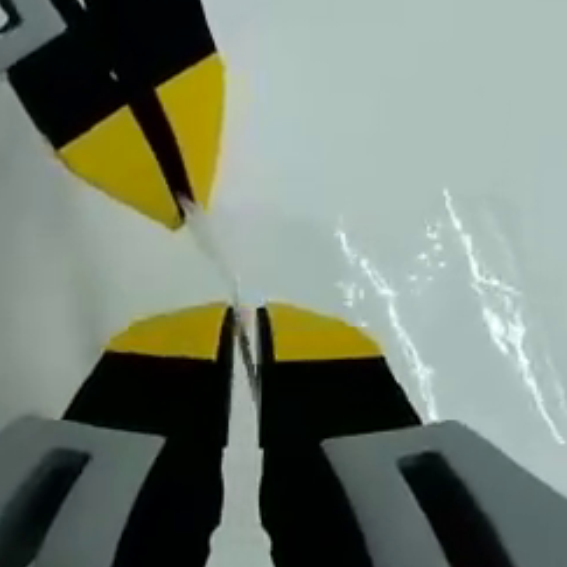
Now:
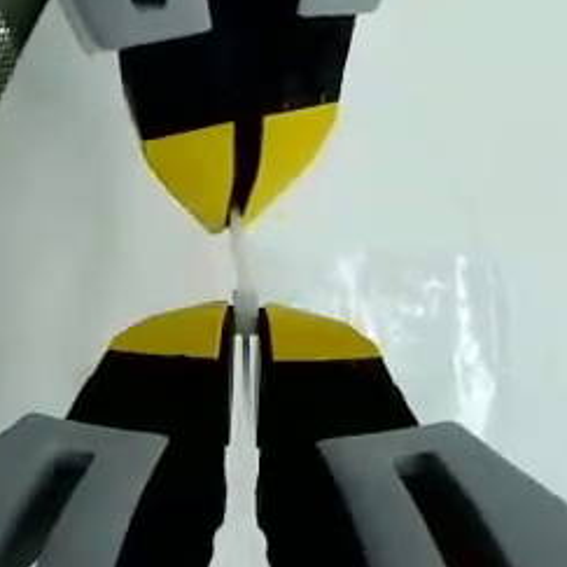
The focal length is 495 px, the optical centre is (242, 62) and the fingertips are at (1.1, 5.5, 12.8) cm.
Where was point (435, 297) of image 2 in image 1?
[435, 239]
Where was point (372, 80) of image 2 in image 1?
[278, 50]
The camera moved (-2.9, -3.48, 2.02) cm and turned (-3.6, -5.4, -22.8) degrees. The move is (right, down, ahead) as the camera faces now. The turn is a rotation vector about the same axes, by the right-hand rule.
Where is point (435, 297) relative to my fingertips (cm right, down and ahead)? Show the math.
In image 1: (435, 239)
Lens distortion: too large to triangulate
Depth by eye ≈ 22.8 cm
Right of the camera ≈ 10.3 cm
Down from the camera ≈ 12.5 cm
Offset = (right, down, depth) − fingertips = (10.3, 12.5, 22.8) − (1.1, 5.5, 12.8) = (9.2, 7.0, 10.0) cm
Would closing now pinch that exact spot? no
